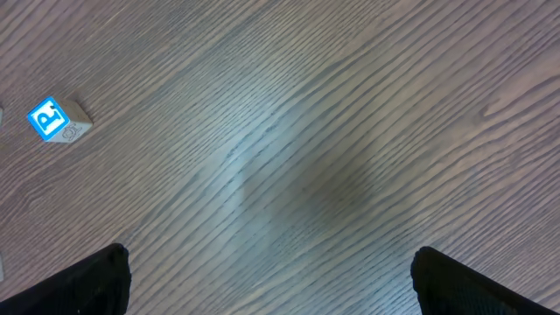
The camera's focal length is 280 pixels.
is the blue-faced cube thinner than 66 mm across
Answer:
yes
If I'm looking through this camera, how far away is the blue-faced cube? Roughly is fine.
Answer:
249 mm
